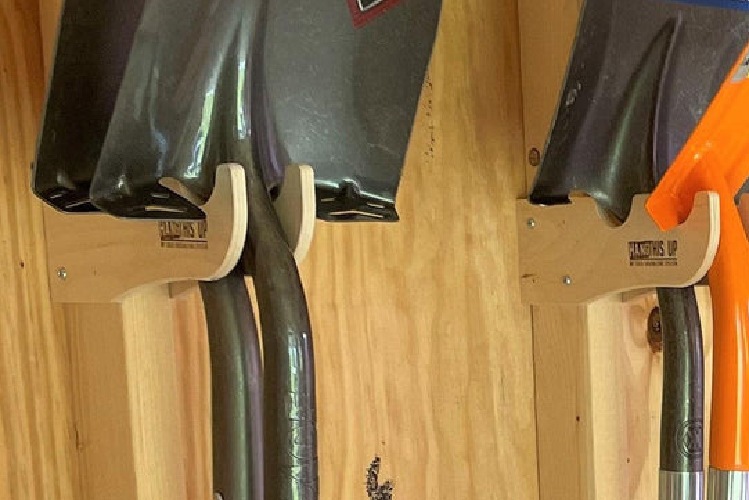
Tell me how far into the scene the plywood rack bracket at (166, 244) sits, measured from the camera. About 1.46 m from the camera.
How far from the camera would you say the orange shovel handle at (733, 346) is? I'd say 1.65 m.
